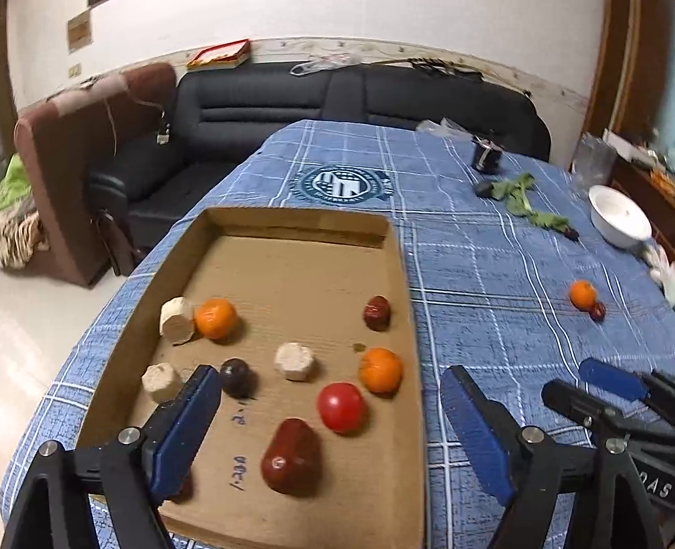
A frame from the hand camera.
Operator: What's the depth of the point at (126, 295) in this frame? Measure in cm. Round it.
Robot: Roughly 26 centimetres.
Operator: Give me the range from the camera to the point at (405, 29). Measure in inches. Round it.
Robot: Roughly 46 inches.
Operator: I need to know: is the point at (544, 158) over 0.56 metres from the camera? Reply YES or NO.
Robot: YES.
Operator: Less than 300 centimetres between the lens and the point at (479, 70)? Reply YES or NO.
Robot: YES.
